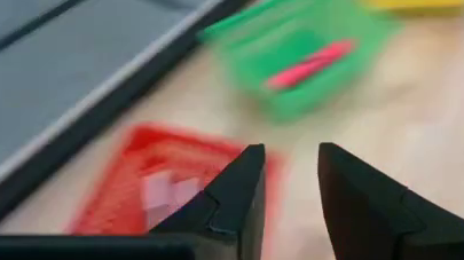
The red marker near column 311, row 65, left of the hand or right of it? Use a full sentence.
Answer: The side of the gripper that the red marker near column 311, row 65 is on is the right.
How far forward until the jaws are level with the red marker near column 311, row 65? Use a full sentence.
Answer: Looking down the gripper's axis, the fingertips are behind the red marker near column 311, row 65 by 263 millimeters.
